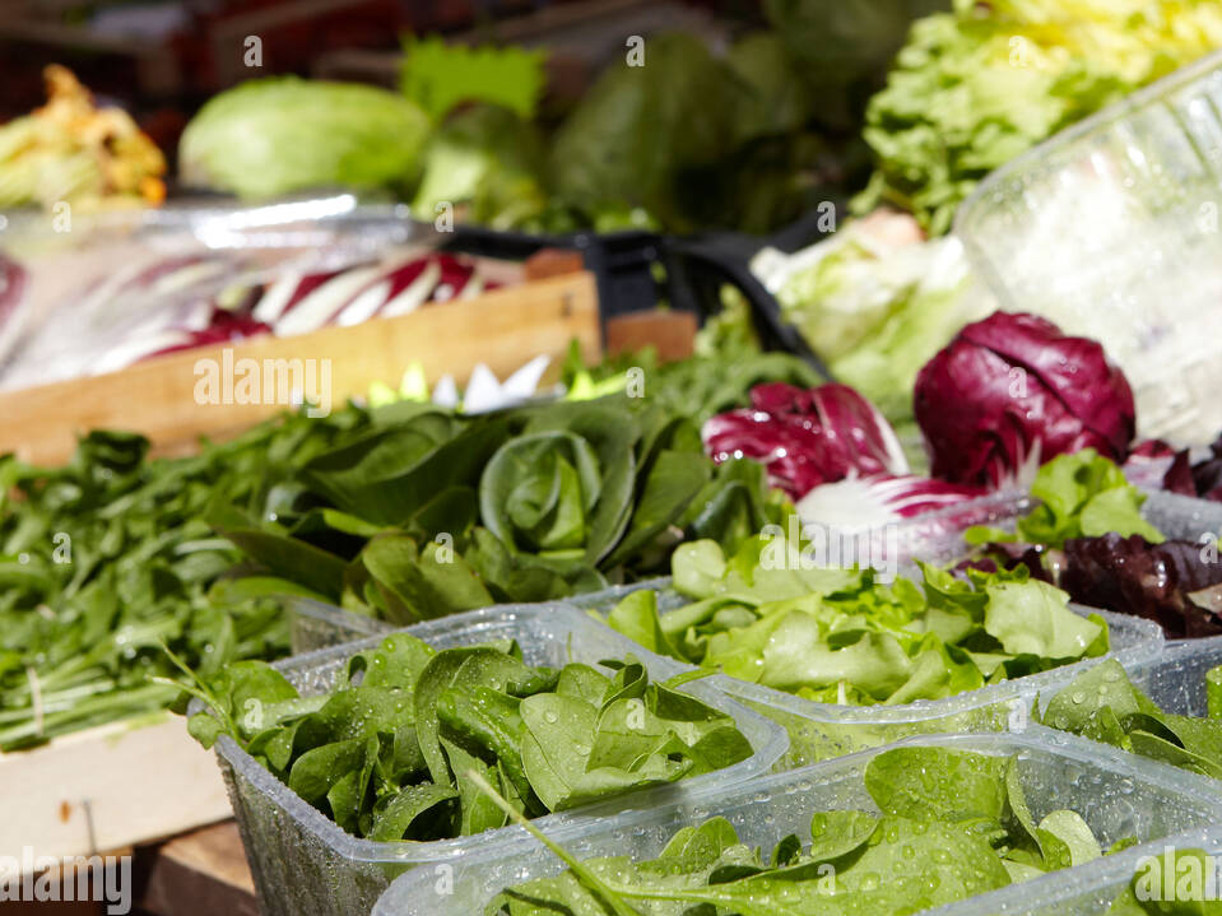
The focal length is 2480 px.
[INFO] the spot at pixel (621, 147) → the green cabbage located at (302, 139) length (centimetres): 31.4
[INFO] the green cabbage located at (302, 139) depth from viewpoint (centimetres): 153.3
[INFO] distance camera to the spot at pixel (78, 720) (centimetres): 74.4
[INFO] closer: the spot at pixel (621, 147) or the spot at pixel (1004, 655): spot at pixel (1004, 655)
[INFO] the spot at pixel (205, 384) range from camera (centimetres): 95.2
